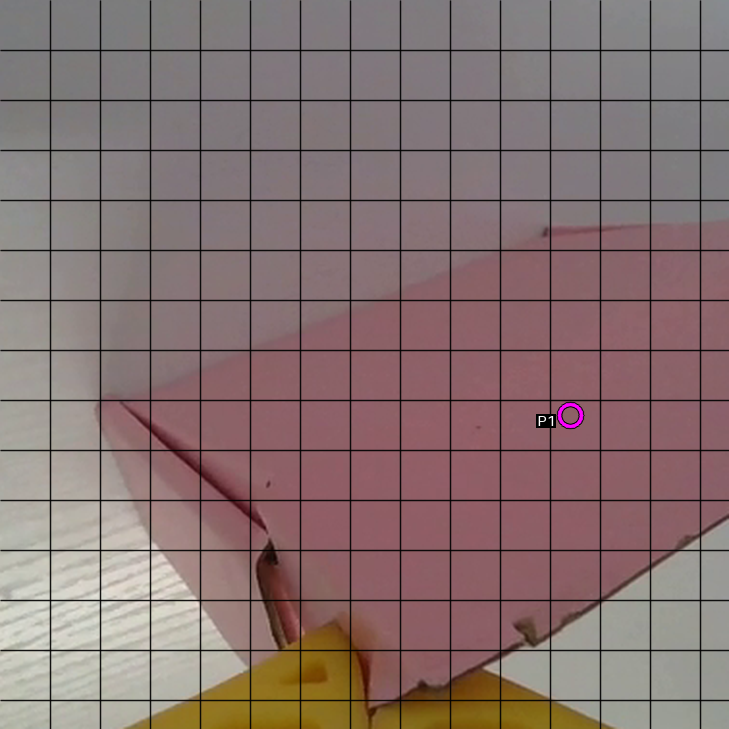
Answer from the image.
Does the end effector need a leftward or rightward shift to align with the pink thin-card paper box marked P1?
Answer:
Right, no doubt.
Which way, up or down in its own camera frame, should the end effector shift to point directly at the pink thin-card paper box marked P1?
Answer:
That's a move up.
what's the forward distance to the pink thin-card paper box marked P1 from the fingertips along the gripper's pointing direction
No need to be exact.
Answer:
Estimated 3cm.
